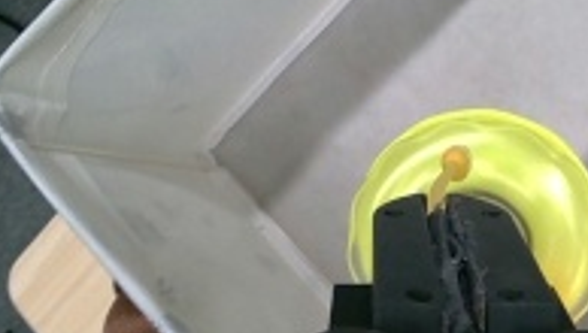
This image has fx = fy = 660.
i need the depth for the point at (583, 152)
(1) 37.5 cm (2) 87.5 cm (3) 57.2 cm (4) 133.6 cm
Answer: 1
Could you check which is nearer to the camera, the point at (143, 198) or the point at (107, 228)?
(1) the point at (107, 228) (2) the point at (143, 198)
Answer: 1
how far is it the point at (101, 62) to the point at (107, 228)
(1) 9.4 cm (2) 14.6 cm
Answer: 1
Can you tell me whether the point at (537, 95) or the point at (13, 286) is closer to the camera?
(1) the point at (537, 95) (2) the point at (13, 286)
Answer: 1
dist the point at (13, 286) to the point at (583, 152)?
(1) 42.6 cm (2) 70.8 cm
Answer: 1
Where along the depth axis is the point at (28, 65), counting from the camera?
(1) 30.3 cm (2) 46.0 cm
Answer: 1
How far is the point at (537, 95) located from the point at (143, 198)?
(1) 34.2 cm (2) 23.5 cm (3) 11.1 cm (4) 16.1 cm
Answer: 2
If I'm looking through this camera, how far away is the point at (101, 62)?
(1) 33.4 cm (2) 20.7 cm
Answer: 1
